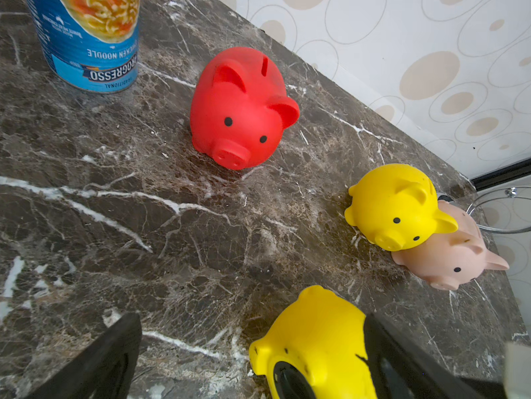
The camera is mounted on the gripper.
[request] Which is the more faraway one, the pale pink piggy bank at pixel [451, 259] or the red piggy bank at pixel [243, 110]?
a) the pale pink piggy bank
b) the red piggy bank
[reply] a) the pale pink piggy bank
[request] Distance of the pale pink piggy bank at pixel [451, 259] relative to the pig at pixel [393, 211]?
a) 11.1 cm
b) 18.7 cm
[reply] a) 11.1 cm
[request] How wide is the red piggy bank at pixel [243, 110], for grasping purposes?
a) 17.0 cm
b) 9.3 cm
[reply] b) 9.3 cm
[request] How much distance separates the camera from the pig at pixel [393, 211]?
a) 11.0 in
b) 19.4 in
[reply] a) 11.0 in
